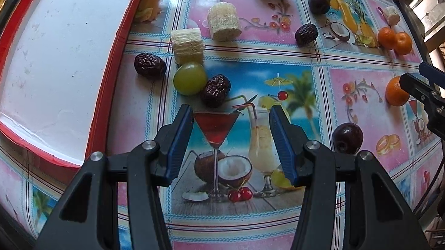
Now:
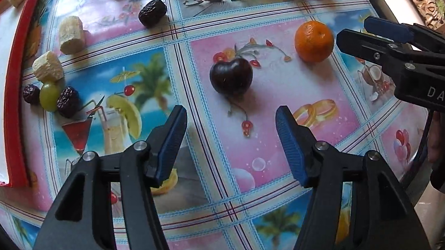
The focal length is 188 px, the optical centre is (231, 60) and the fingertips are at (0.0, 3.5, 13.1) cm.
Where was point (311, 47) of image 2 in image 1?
[395, 96]
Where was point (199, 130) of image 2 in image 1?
[330, 141]
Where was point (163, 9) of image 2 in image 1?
[315, 35]
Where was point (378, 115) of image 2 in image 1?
[417, 155]
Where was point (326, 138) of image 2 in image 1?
[391, 161]
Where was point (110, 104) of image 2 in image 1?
[263, 104]
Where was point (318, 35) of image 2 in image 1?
[400, 89]
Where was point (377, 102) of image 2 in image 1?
[419, 146]
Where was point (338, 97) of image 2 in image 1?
[401, 135]
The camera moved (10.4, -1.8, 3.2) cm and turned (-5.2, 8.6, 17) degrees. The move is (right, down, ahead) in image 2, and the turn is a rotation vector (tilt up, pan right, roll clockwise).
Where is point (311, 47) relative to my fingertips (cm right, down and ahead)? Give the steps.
In image 1: (395, 96)
Lens distortion: too large to triangulate
Depth by eye: about 14.5 cm
Right of the camera: about 6.6 cm
Down from the camera: about -1.1 cm
From the fingertips = (right, down, depth) - fingertips = (6.6, -1.1, 14.5) - (0.0, 3.5, 13.1) = (6.6, -4.6, 1.4) cm
Is that point where the fingertips would close? no
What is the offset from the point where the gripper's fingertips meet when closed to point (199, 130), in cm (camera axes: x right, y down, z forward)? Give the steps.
In image 1: (330, 141)
Lens distortion: too large to triangulate
Depth by eye: about 12.6 cm
Right of the camera: about -2.3 cm
Down from the camera: about 5.0 cm
From the fingertips = (right, down, depth) - fingertips = (-2.3, 5.0, 12.6) - (0.0, 3.5, 13.1) = (-2.3, 1.5, -0.5) cm
Is that point where the fingertips would close? maybe
